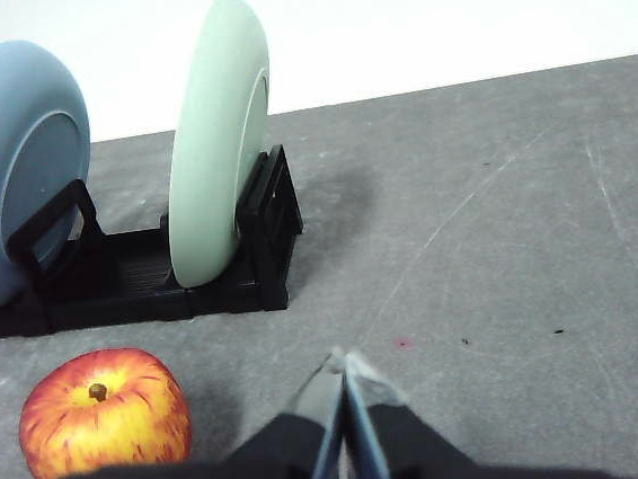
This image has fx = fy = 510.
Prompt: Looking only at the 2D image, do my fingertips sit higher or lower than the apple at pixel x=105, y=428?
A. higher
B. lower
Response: A.

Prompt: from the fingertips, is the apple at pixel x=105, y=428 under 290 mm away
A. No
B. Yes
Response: B.

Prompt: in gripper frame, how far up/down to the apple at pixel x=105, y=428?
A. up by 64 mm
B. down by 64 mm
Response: B.

